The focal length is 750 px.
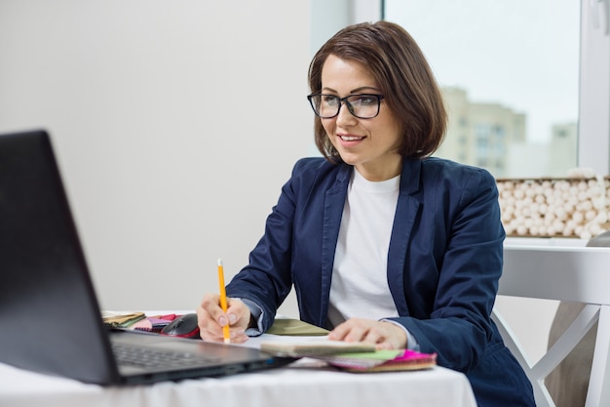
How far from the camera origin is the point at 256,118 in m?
2.74

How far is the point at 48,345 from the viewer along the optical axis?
718 mm

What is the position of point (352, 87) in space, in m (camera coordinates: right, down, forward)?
(0.10, -0.24, 1.53)

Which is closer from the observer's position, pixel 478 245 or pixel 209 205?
pixel 478 245

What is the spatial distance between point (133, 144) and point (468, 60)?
4.28ft

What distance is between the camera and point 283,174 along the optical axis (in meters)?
2.72

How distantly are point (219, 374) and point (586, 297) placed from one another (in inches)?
36.3

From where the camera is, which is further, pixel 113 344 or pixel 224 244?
pixel 224 244

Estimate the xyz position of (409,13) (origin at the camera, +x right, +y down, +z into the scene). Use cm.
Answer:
(41, -74, 292)

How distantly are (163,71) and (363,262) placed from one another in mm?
1550

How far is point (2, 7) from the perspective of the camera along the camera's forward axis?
2949 mm

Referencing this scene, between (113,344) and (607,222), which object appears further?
(607,222)

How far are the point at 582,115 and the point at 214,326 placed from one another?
71.9 inches

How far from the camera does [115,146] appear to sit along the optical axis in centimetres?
290

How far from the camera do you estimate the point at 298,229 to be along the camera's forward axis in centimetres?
164

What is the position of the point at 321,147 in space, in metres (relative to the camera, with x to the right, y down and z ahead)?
(0.04, -0.13, 1.77)

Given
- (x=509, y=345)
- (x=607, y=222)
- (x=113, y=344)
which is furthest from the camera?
(x=607, y=222)

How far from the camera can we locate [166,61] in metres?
2.83

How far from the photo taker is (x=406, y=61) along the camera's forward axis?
1563mm

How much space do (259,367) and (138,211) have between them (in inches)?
85.3

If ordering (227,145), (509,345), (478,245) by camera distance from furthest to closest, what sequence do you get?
(227,145) > (509,345) > (478,245)

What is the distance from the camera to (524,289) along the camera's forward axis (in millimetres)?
1568

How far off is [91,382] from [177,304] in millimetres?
2164
